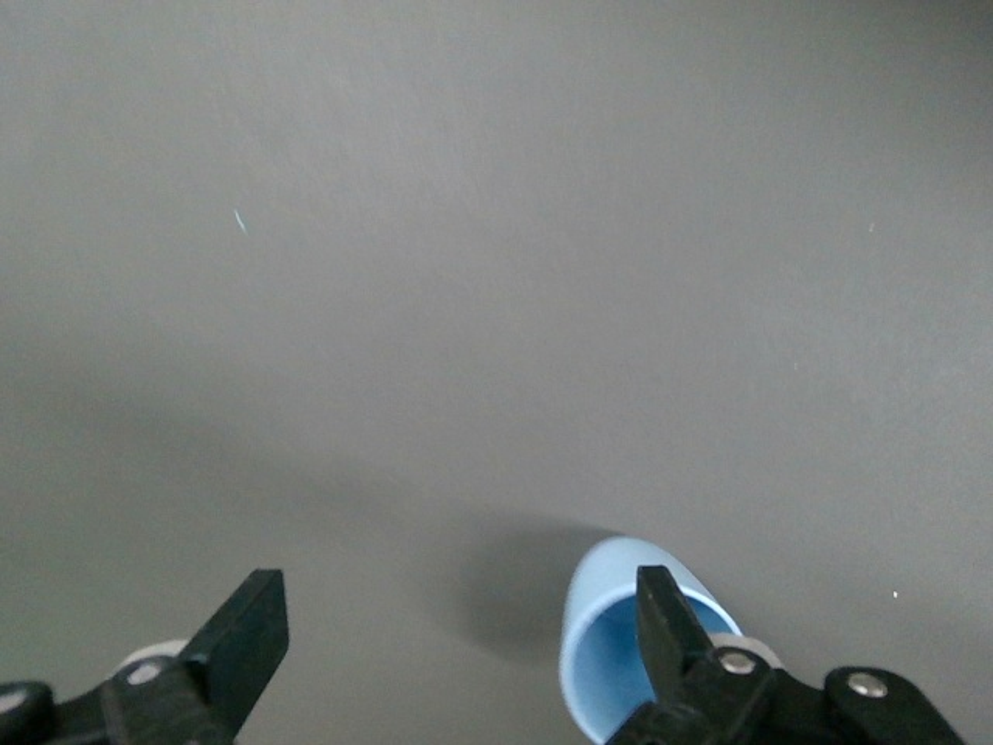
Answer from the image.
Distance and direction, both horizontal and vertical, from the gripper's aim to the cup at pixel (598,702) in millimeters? Lining up the fingers on the cup at pixel (598,702) means moving them 53 mm right and 89 mm down.
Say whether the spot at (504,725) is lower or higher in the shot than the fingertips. In the shot, the spot at (504,725) appears lower than the fingertips.
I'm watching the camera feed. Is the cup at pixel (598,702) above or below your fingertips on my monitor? In the 2D image, the cup at pixel (598,702) is below the fingertips.
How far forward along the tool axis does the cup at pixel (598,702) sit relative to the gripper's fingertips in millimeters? The along-axis distance from the fingertips to the cup at pixel (598,702) works out to 93 mm.
